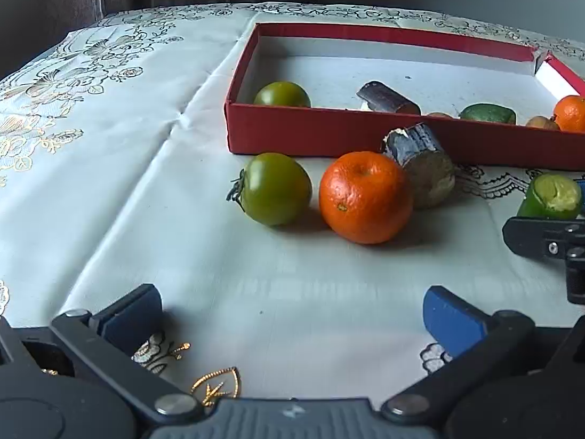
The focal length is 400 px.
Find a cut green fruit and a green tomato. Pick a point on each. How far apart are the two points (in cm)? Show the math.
Cut green fruit: pixel (554, 197), depth ≈ 17.2 cm
Green tomato: pixel (272, 190), depth ≈ 18.1 cm
Difference across the image ≈ 14.3 cm
Depth difference = 18.1 - 17.2 = 0.9 cm
Total distance = sqrt(difference across the image^2 + depth difference^2) = sqrt(14.3^2 + 0.9^2) = 14.3 cm
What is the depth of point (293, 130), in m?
0.229
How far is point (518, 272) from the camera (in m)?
0.168
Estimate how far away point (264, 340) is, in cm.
14.3
